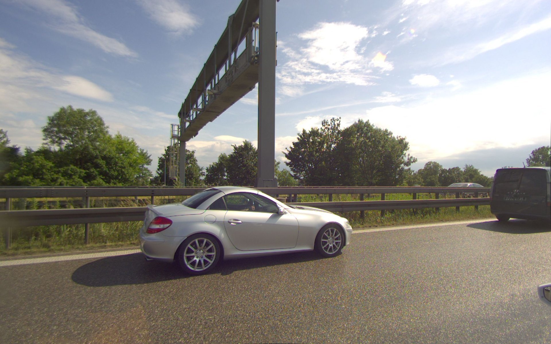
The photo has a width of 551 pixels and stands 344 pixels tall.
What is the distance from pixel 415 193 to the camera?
468 inches

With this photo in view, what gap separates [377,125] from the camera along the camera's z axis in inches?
1552

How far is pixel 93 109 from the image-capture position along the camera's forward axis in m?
29.1

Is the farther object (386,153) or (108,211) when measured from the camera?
(386,153)

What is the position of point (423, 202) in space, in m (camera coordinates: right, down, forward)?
(5.45, 1.03, 10.59)

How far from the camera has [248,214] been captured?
4.64m

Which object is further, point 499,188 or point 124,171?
point 124,171

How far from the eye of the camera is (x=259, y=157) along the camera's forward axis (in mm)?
9034

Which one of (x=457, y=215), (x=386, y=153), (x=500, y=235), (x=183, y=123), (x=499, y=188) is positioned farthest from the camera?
(x=386, y=153)

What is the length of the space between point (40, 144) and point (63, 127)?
22.7ft

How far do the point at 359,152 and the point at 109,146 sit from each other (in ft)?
104

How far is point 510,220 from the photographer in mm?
9960

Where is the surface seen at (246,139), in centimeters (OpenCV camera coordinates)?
(-473, -498, 4262)

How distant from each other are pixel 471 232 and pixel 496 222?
2926mm

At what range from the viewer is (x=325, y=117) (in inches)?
1681

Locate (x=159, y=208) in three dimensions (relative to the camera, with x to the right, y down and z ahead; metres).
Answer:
(-1.74, 0.48, 4.17)

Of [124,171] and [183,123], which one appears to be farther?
[124,171]

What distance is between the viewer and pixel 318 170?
1477 inches

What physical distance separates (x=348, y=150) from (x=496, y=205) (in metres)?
29.2

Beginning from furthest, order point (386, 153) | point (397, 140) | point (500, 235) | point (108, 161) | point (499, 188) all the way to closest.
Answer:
point (397, 140) > point (386, 153) > point (108, 161) > point (499, 188) > point (500, 235)

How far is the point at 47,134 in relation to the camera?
28.2 m

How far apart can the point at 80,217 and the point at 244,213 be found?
3789mm

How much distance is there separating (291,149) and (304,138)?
2791 millimetres
